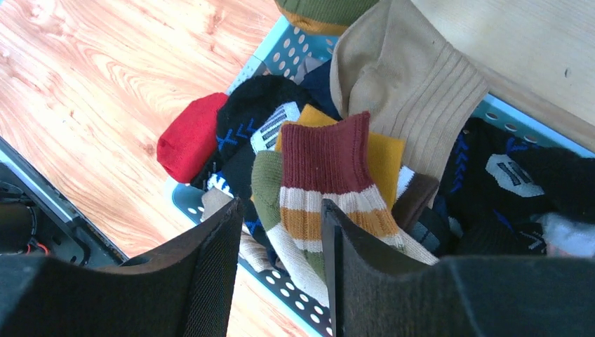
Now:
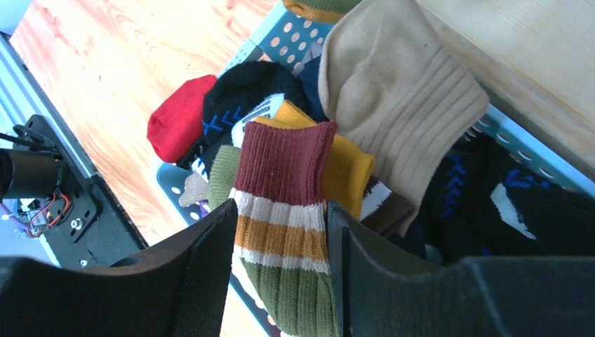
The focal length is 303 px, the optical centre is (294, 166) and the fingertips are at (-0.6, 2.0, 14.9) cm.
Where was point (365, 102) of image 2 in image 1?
[376, 99]
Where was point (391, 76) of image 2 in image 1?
[398, 73]
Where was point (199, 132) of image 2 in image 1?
[213, 148]
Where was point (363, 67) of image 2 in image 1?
[367, 70]
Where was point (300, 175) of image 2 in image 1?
[342, 166]
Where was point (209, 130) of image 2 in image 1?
[224, 145]
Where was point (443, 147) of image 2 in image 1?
[459, 124]
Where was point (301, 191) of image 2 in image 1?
[348, 180]
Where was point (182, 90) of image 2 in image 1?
[189, 110]
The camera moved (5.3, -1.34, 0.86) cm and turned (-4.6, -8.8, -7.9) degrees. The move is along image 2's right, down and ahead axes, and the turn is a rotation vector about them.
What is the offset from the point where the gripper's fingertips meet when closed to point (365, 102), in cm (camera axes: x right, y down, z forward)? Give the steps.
Same point in image 1: (376, 99)
Lens distortion: small
Without the rotation = (376, 99) rotated by (4.6, 8.8, 7.9) degrees = (442, 85)
Disparity in x = 442 - 365 = 77 px
Pixels from centre = 442 - 294 = 148 px
Depth = (focal length * move right - pixels from centre * move ahead) / disparity = (303 * 5.3 - 148 * 0.86) / 77 = (1605.9 - 127.28) / 77 = 1478.62 / 77 = 19.2 cm
Right of the camera = (x - centre x) * depth / focal length = (365 - 294) * 19.2 / 303 = 4.5 cm
Down from the camera = (y - centre y) * depth / focal length = (102 - 166) * 19.2 / 303 = -4.1 cm
Offset = (right, down, depth) - fingertips = (4.5, -4.1, 19.2) - (-0.6, 2.0, 14.9) = (5.1, -6.1, 4.3) cm
Between the fingers? no
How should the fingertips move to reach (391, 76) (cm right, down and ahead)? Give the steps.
Same point in image 1: (398, 73)
Lens distortion: small
Without the rotation = (398, 73) rotated by (4.6, 8.8, 7.9) degrees = (472, 58)
Disparity in x = 472 - 391 = 81 px
Pixels from centre = 472 - 294 = 178 px
Depth = (focal length * move right - pixels from centre * move ahead) / disparity = (303 * 5.3 - 178 * 0.86) / 81 = (1605.9 - 153.08) / 81 = 1452.82 / 81 = 17.9 cm
Right of the camera = (x - centre x) * depth / focal length = (391 - 294) * 17.9 / 303 = 5.7 cm
Down from the camera = (y - centre y) * depth / focal length = (76 - 166) * 17.9 / 303 = -5.3 cm
Offset = (right, down, depth) - fingertips = (5.7, -5.3, 17.9) - (-0.6, 2.0, 14.9) = (6.3, -7.3, 3.0) cm
Between the fingers? no
